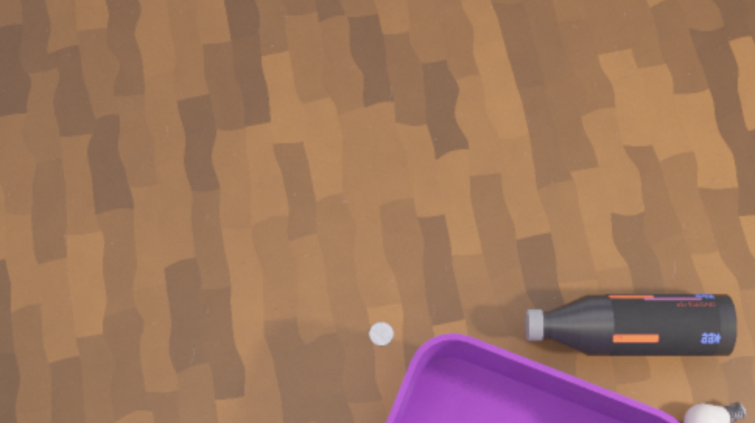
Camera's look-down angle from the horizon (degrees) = 71
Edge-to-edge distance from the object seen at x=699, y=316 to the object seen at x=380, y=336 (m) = 0.130
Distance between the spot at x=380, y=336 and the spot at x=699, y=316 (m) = 0.301
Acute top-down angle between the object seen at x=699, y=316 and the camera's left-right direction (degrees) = 1
